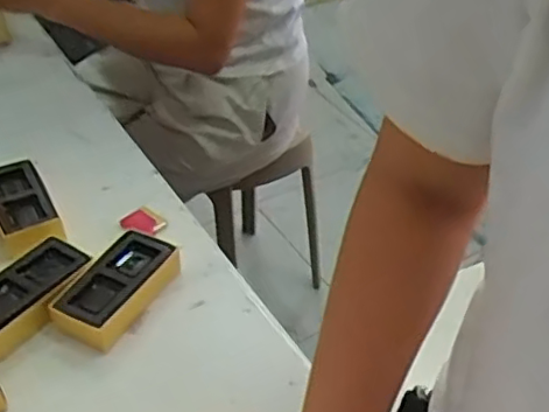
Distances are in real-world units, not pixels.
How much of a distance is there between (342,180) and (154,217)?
114.6cm

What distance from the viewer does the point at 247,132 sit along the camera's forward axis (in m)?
1.16

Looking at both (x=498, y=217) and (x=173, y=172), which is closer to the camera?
(x=498, y=217)

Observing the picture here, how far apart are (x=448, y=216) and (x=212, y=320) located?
30.3 centimetres

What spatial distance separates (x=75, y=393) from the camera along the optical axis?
55.4cm

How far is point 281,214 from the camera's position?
183.6cm

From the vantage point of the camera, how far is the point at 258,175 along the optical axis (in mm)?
1321

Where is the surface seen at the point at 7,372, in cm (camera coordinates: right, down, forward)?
(-21.7, 13.6, 57.1)

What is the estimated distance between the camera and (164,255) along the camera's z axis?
25.38 inches

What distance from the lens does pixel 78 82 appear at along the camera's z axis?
36.16 inches

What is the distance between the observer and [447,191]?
375mm

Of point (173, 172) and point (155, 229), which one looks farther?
point (173, 172)

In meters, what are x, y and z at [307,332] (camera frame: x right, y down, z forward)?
(0.072, 0.277, 1.525)

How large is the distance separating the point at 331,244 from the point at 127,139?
3.154 feet

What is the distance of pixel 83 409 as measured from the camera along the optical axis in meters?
0.54

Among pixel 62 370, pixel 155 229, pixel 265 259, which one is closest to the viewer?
pixel 62 370

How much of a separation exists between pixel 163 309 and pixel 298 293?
39.84 inches

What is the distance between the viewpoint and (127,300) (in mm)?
602

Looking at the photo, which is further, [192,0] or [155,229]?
[192,0]

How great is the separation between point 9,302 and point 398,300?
0.39 m

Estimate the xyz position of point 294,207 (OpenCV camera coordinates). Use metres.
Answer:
(0.052, 0.004, 1.836)

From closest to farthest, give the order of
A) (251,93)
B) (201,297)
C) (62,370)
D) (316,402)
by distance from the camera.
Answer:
(316,402) → (62,370) → (201,297) → (251,93)

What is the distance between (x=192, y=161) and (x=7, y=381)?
0.64m
